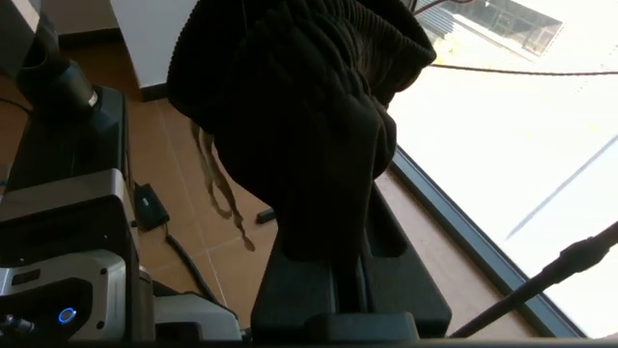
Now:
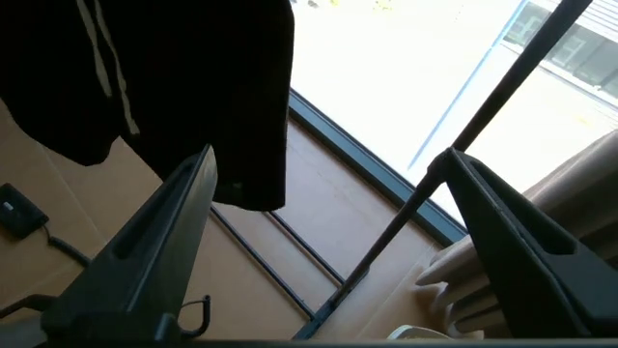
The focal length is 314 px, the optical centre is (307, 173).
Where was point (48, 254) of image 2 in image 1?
[164, 249]
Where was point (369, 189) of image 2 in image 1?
[462, 257]
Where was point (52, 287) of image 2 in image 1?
[161, 278]
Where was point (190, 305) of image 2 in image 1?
hidden
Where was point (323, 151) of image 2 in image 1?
[417, 207]
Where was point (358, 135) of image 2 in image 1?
[457, 198]
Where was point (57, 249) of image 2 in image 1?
[170, 247]
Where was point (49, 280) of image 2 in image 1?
[160, 271]
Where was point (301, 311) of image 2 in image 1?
out of view
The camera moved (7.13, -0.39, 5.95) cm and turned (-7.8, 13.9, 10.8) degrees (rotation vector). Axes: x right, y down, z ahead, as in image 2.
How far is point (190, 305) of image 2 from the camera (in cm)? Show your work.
In image 1: hidden, so can't triangulate
Depth ~ 101.2 cm
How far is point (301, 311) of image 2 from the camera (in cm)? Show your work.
In image 1: out of view, so can't triangulate
Depth ~ 103.3 cm
